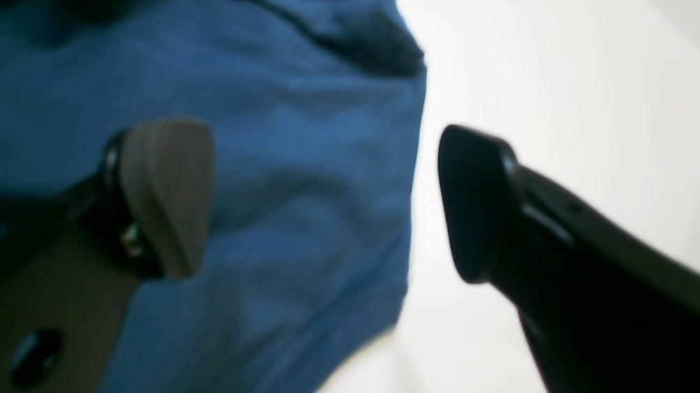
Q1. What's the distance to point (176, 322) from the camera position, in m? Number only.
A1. 0.171

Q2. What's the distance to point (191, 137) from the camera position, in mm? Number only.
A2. 84

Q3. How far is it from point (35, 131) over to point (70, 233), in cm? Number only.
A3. 14.1

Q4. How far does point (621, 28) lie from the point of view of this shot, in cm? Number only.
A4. 31.4

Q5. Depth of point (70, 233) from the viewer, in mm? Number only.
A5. 60

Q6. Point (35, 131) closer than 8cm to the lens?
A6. no

